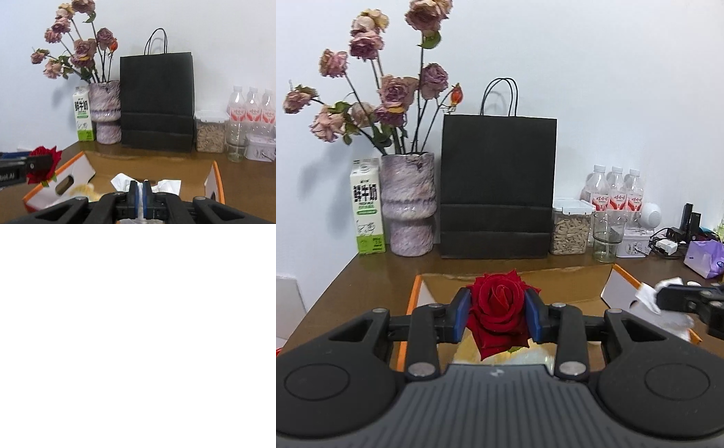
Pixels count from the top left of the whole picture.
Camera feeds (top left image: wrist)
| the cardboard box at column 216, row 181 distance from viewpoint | 28.8 cm |
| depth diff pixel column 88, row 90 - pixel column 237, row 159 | 19.6 cm |
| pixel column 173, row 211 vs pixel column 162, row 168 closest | pixel column 173, row 211 |
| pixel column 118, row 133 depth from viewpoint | 69.1 cm |
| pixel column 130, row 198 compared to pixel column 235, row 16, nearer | pixel column 130, row 198 |
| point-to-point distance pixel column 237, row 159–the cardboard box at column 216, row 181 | 25.0 cm |
